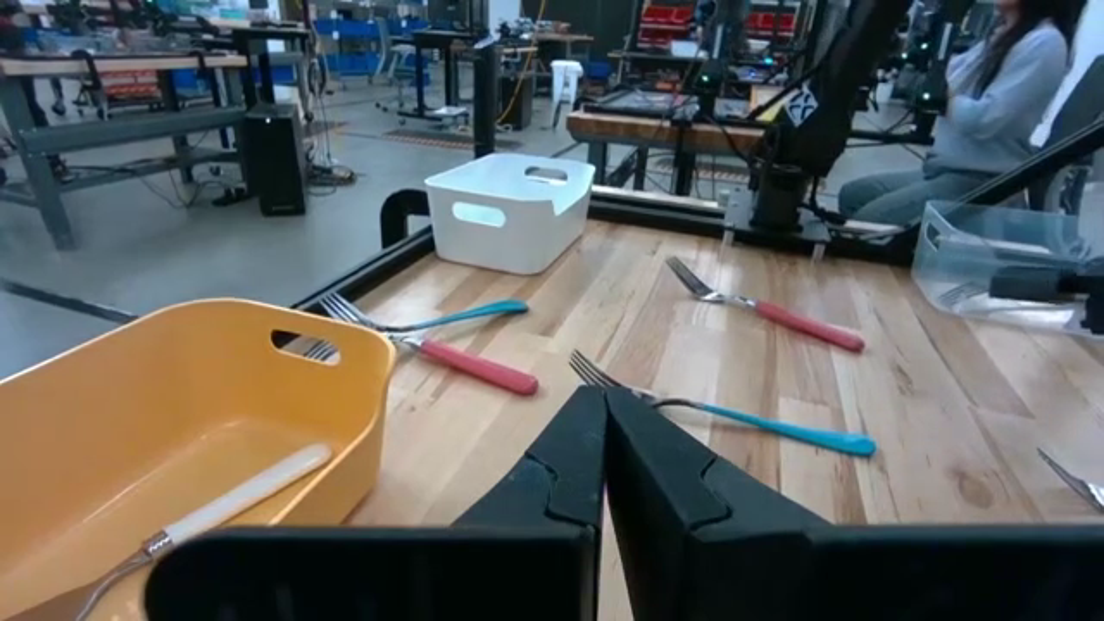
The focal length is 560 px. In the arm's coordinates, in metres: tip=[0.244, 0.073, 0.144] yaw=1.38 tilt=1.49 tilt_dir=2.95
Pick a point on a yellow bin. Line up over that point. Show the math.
Yellow bin: at (175, 406)
Where the gripper would land: below the picture
Error right in the picture ≈ -0.216 m
Error up in the picture ≈ 0.165 m
Picture right, in the arm's axes = (cos(yaw), sin(yaw)) = (cos(1.38), sin(1.38)) = (0.190, 0.982)
Picture up, in the arm's axes = (-sin(yaw), cos(yaw)) = (-0.982, 0.190)
Move = error right · picture right + error up · picture up = -0.216 · (0.190, 0.982) + 0.165 · (-0.982, 0.190) = (-0.203, -0.181) m
Goal = tip + move = (0.244, 0.073) + (-0.203, -0.181) = (0.041, -0.108) m
Length of the move = √((-0.203)² + (-0.181)²) = 0.272 m
Lined up before moving (within 0.02 m)? 0.272 ≥ 0.02, so no
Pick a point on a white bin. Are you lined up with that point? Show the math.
White bin: at (508, 199)
Where the gripper would land: below the picture
Error right in the picture ≈ -0.053 m
Error up in the picture ≈ 0.435 m
Picture right, in the arm's axes = (cos(yaw), sin(yaw)) = (cos(1.38), sin(1.38)) = (0.190, 0.982)
Picture up, in the arm's axes = (-sin(yaw), cos(yaw)) = (-0.982, 0.190)
Move = error right · picture right + error up · picture up = -0.053 · (0.190, 0.982) + 0.435 · (-0.982, 0.190) = (-0.437, 0.031) m
Goal = tip + move = (0.244, 0.073) + (-0.437, 0.031) = (-0.193, 0.104) m
Length of the move = √((-0.437)² + 0.031²) = 0.438 m
Lined up (within 0.02 m)? 0.438 ≥ 0.02, so no
